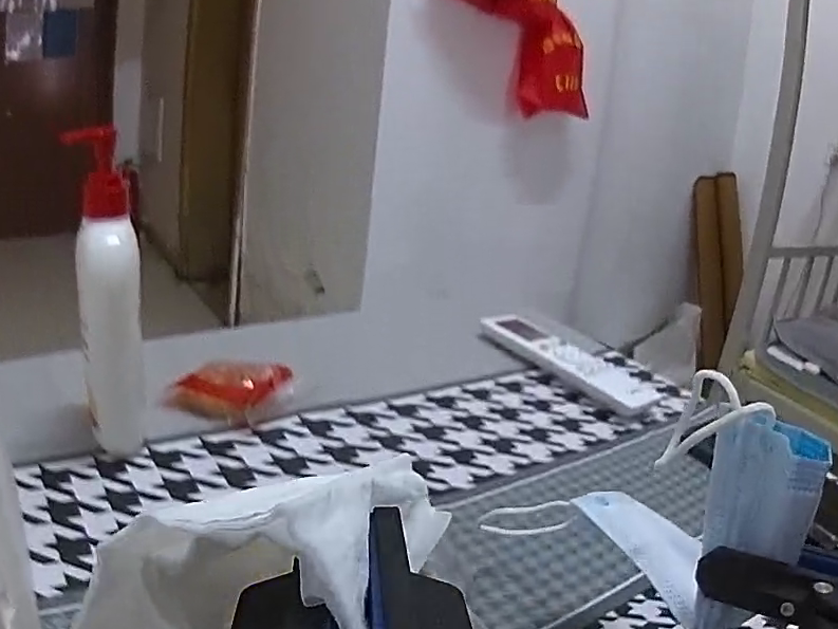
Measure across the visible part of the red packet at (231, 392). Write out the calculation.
Real span ≈ 8.0 cm
Opposite edges: (168, 389), (278, 395)
Span in the image = √((278 - 168)² + (395 - 389)²) = 110 px
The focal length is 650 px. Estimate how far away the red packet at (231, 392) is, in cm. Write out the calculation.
Depth = focal length · real span / span in the image = 650 · 8.0 / 110 = 47.3 cm
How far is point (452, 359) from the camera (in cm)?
56.9
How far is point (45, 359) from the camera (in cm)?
50.0
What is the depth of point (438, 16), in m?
1.330
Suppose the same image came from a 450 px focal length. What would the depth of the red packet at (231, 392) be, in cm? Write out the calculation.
Depth = focal length · real span / span in the image = 450 · 8.0 / 110 = 32.7 cm
